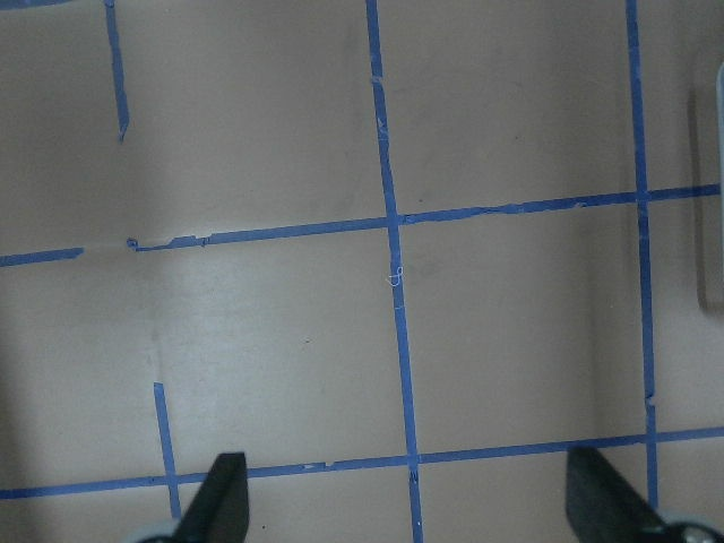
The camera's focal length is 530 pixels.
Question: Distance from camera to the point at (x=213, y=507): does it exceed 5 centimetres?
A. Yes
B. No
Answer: A

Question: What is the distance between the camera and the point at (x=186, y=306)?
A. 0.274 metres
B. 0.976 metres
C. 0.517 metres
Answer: C

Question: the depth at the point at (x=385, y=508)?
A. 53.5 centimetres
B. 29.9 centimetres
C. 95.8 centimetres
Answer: A

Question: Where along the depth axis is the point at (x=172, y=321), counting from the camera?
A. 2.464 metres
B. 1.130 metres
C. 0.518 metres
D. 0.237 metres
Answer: C

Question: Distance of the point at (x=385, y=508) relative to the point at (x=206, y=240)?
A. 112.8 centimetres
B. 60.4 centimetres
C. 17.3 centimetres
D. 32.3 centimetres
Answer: D

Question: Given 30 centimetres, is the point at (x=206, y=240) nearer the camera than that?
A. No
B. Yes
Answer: A

